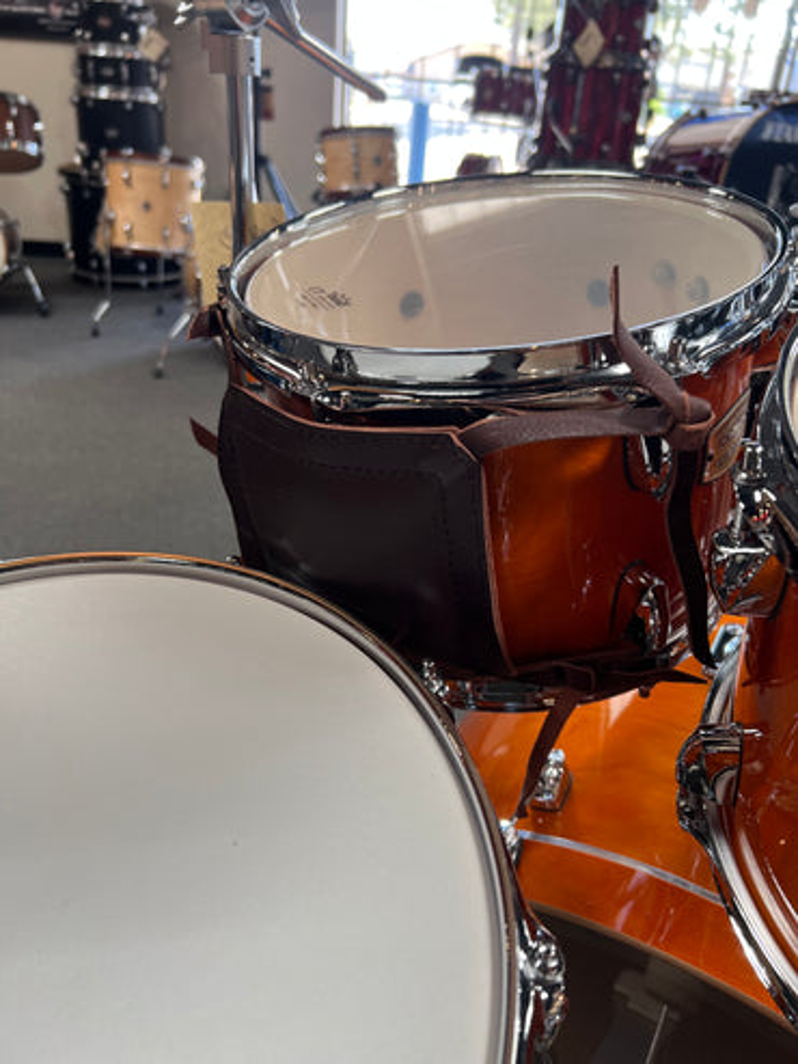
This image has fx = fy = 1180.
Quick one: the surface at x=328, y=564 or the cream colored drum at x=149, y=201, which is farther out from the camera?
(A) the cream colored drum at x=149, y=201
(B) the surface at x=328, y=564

(A) the cream colored drum at x=149, y=201

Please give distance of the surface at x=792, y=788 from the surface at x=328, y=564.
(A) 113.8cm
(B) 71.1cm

(B) 71.1cm

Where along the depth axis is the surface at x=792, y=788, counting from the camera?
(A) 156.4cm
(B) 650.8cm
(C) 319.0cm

(A) 156.4cm

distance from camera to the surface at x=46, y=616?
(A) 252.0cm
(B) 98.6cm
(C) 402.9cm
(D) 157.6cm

(D) 157.6cm

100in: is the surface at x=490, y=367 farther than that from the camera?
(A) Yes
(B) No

(B) No

